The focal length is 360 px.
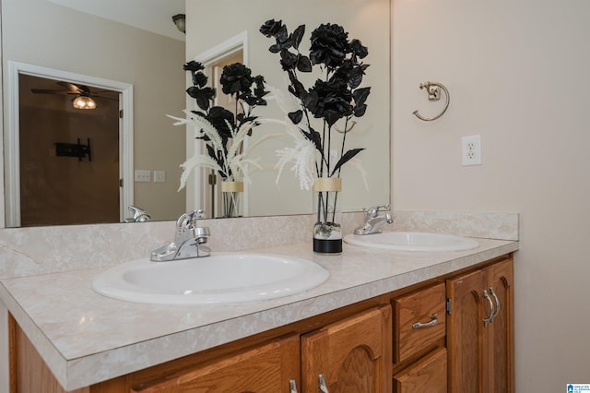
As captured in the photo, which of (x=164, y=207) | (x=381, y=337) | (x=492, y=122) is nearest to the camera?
(x=381, y=337)

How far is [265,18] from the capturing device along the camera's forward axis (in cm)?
131

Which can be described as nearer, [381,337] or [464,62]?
[381,337]

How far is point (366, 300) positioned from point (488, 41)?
4.00 ft

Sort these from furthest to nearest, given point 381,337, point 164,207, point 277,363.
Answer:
point 164,207, point 381,337, point 277,363

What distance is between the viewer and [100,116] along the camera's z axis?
90 cm

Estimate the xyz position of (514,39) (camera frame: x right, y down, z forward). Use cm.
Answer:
(82, -59, 133)

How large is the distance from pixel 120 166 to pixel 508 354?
1449mm

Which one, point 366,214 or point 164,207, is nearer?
point 164,207

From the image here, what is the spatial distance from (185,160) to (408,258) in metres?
0.70

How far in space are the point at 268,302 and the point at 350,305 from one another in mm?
215

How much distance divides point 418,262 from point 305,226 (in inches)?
19.2

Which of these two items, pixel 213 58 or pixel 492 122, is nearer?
pixel 213 58

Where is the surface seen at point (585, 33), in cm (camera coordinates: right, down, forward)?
(96, -54, 117)

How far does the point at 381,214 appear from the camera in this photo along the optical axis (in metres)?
1.64

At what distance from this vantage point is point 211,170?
1.11m

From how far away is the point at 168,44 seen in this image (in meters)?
1.02

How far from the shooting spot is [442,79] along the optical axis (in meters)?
1.54

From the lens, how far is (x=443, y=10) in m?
1.55

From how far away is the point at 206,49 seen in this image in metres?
1.11

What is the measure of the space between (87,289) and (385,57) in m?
1.60

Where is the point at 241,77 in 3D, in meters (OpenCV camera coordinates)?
(-0.18, -0.40, 1.20)

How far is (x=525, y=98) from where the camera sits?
1295 mm
